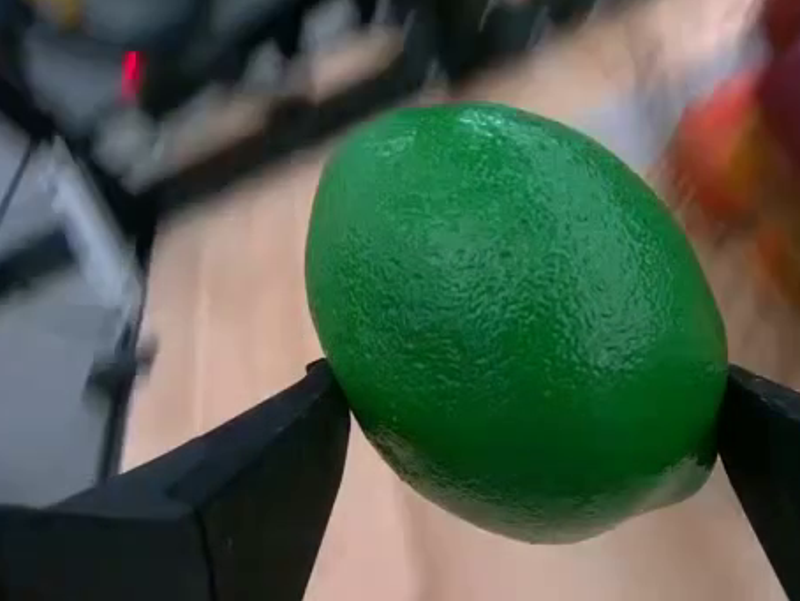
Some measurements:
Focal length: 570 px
The separation between the fingertips and the green fruit at pixel (513, 304) measures 0.033 m.
